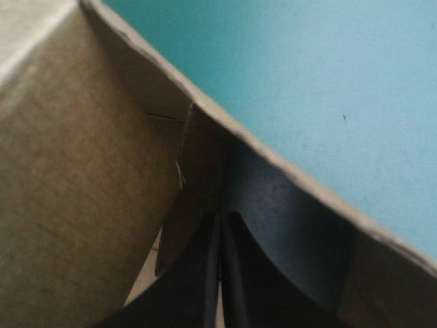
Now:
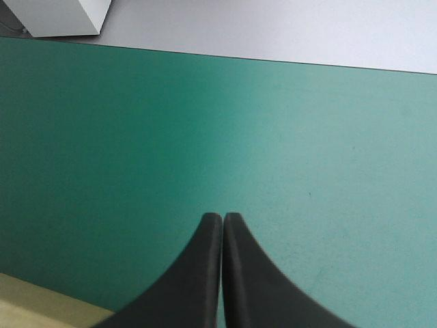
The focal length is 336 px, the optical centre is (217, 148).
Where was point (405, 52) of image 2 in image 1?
out of view
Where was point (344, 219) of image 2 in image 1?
[406, 164]
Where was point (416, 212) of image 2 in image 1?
out of view
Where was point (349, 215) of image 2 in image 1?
[415, 157]
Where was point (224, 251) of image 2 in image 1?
on the gripper
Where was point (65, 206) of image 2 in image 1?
out of view
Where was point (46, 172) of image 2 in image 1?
out of view
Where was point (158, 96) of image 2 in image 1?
out of view
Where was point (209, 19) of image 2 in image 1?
out of view
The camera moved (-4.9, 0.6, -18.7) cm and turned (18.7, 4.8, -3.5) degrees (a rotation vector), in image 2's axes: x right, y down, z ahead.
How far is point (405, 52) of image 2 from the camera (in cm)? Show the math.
In image 1: out of view, so can't triangulate
Depth ≈ 127.7 cm
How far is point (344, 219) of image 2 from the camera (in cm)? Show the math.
In image 1: (406, 164)
Lens distortion: small
Corrected for the turn = (406, 164) rotated by (-18.7, -4.8, 3.5) degrees = (378, 288)
Parallax in y = 288 - 219 = 69 px
Pixels from centre = 288 - 148 = 140 px
Depth = (focal length * move down - pixels from centre * move ahead) / parallax = (336 * 0.6 - 140 * (-18.7)) / 69 = (201.6 - (-2618)) / 69 = 2819.6 / 69 = 40.9 cm
